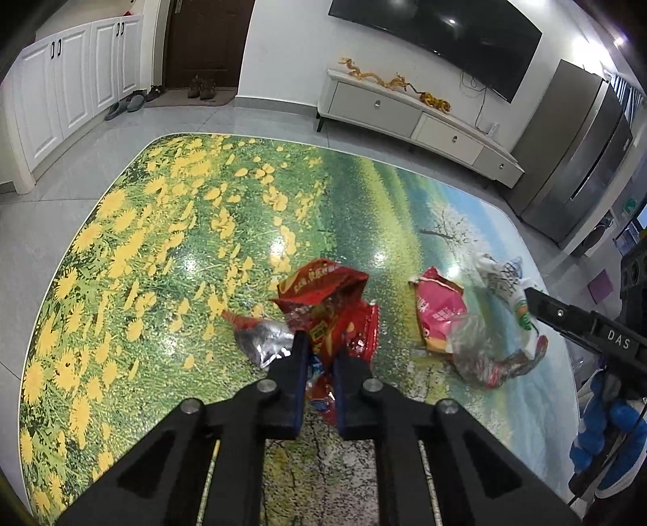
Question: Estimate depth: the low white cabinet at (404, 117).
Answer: Maybe 137.4 centimetres.

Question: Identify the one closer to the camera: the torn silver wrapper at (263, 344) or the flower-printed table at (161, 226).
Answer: The torn silver wrapper sits closer.

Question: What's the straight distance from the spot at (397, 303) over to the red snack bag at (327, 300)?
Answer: About 9.4 centimetres.

